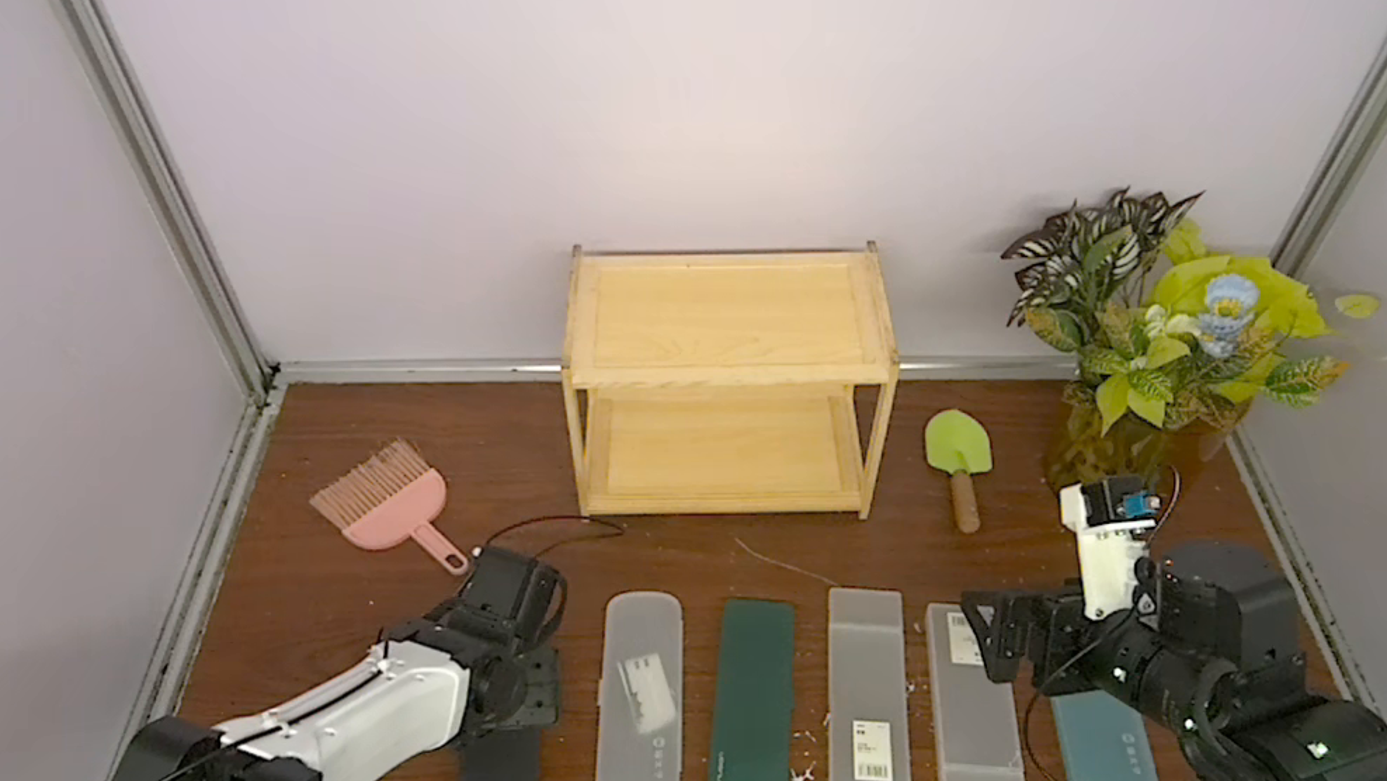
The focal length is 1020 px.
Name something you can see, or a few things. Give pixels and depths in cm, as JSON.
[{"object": "frosted pencil case with barcode", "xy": [866, 627], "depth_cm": 98.8}, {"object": "dark green pencil case", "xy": [751, 749], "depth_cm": 90.4}, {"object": "green trowel with wooden handle", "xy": [958, 444], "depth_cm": 115.7}]
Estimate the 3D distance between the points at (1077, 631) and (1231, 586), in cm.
13.5
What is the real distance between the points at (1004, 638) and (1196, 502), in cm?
52.2
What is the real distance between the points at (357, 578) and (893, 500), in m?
0.571
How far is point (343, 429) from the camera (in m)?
1.204
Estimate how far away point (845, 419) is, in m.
1.160
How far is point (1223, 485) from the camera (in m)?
1.127
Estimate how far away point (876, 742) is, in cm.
90.4
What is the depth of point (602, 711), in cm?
93.5
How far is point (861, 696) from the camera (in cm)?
94.2
